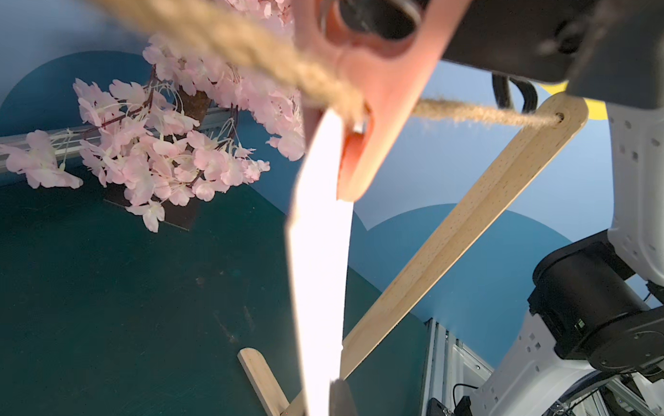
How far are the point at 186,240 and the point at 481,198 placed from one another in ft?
1.55

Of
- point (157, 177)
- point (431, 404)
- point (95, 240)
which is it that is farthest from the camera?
point (431, 404)

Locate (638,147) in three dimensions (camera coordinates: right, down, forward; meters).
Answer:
(0.206, -0.039, 0.217)

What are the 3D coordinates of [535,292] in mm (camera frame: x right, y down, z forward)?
(219, 85, 351)

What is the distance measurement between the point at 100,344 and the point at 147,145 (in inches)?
9.22

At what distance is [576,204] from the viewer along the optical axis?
23.76 inches

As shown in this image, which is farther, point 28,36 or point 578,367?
point 28,36

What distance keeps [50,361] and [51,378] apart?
0.062 feet

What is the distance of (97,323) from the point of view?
0.39 m

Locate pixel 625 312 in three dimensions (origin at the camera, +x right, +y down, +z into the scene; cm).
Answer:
(24.9, 8.2, 27.7)

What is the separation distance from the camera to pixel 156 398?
1.228ft

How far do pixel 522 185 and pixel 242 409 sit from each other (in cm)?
40.3

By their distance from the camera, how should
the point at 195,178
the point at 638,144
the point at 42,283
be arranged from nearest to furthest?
the point at 638,144 < the point at 195,178 < the point at 42,283

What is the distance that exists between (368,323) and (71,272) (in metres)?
0.38

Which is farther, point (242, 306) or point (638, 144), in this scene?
point (242, 306)

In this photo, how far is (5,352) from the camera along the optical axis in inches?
13.01

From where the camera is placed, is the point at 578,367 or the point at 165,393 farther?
the point at 165,393

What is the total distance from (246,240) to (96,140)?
332 millimetres

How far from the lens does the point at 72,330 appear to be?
0.37 meters

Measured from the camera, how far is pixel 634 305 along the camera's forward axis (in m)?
0.28

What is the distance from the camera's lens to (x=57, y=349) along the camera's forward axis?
0.35 m

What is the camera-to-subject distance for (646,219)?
0.24m

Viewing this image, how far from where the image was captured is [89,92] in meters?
0.30
